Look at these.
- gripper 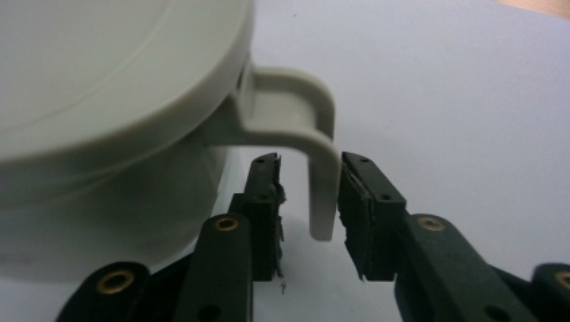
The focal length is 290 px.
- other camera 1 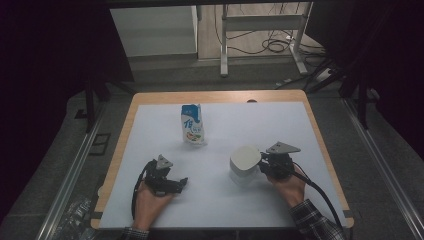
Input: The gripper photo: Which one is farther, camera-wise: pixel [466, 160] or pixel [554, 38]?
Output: pixel [554, 38]
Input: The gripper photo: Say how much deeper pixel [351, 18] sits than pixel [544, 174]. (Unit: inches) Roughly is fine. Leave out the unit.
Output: 4
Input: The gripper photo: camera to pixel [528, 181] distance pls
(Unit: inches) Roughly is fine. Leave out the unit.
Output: 6
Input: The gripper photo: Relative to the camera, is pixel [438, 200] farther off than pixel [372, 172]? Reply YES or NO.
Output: YES
